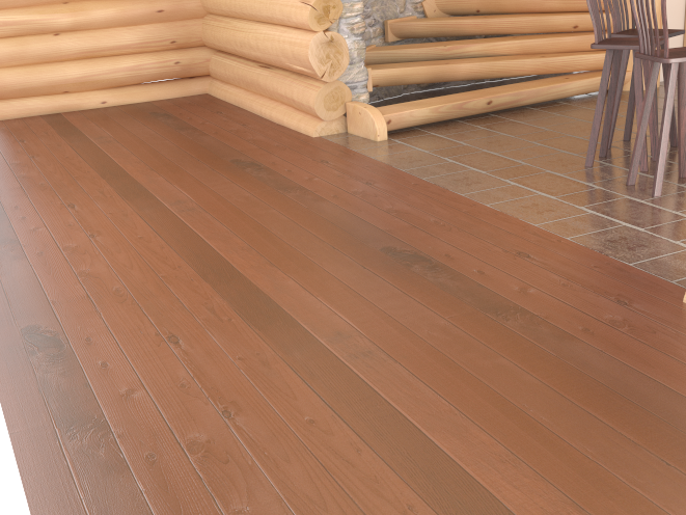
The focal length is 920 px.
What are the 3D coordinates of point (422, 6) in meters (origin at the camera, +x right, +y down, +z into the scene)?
(0.83, -2.59, 9.62)

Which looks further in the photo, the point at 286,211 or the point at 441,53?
the point at 441,53

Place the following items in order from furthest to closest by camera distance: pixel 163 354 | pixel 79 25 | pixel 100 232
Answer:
1. pixel 79 25
2. pixel 100 232
3. pixel 163 354

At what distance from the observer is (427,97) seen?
9.60 metres

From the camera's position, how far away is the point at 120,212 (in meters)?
6.27

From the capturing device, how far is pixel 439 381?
364 centimetres

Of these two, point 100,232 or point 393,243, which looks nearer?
point 393,243

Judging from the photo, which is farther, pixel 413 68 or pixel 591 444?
pixel 413 68

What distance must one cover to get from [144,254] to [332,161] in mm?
2251

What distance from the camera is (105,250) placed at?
5.51 metres

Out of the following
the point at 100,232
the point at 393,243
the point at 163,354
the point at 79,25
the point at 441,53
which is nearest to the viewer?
the point at 163,354

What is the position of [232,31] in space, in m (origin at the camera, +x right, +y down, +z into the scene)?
(-1.13, -2.32, 9.61)

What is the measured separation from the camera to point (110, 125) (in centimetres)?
927

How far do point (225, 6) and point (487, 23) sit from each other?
2.69 metres

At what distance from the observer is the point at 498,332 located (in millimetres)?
4033

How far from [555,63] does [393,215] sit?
391 centimetres

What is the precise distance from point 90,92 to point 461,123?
4.33 meters

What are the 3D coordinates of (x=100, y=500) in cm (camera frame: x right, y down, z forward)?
(-80, 80, 303)

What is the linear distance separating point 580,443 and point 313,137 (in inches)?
211

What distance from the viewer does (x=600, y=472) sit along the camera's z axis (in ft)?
9.70

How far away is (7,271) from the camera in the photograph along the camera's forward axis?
528 cm

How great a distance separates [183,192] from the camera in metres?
6.65

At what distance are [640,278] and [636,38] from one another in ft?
8.37
